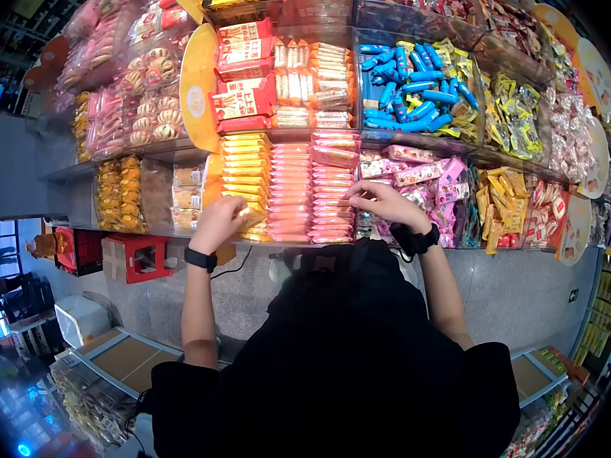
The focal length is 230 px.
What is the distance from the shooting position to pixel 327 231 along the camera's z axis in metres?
0.53

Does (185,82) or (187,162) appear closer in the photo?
(185,82)

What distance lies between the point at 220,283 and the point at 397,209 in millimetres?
1356

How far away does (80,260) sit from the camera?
38.21 inches

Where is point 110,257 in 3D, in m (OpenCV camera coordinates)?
(-1.173, 0.181, 1.047)

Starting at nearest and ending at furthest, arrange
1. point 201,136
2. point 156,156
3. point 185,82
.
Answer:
point 185,82
point 201,136
point 156,156

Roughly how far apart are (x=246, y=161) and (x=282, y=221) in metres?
0.16

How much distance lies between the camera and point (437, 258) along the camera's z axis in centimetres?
33.0

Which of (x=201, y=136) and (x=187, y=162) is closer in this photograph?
(x=201, y=136)

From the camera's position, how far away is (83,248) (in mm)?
978

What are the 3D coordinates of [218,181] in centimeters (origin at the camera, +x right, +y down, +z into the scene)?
(-18.9, -10.3, 47.8)

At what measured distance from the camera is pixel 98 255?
1231 millimetres

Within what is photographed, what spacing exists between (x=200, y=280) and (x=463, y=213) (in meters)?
0.61

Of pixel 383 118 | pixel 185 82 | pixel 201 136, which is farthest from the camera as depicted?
pixel 383 118

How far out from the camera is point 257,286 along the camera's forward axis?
142.1 centimetres

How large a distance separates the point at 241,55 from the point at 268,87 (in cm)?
10.1

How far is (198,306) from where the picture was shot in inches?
13.70

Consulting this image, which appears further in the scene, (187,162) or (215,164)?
(187,162)

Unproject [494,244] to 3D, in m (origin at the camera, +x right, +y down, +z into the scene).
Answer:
(0.538, 0.045, 0.504)

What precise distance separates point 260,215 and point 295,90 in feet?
0.92

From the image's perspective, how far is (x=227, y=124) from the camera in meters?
0.43

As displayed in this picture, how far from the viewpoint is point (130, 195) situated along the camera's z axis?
54.3 centimetres

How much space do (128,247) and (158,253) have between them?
10.62 inches
